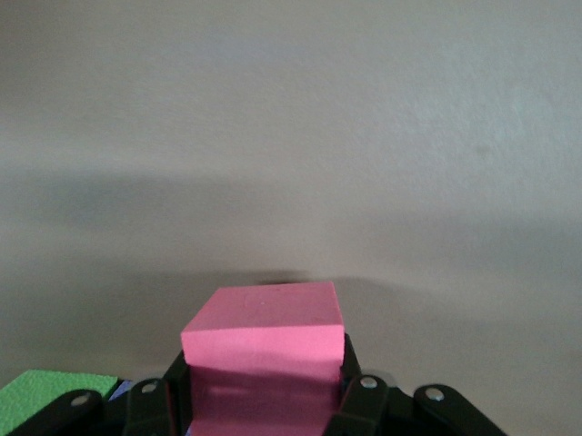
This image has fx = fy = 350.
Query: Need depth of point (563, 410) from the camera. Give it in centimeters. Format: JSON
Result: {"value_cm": 22.6}
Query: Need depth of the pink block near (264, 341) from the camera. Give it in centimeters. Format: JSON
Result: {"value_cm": 12.3}
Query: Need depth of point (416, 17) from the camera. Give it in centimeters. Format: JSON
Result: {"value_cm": 19.2}
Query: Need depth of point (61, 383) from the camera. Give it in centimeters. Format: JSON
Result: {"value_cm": 22.1}
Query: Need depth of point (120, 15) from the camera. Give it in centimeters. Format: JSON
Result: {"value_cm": 19.8}
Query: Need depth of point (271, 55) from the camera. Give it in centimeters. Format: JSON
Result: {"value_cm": 19.8}
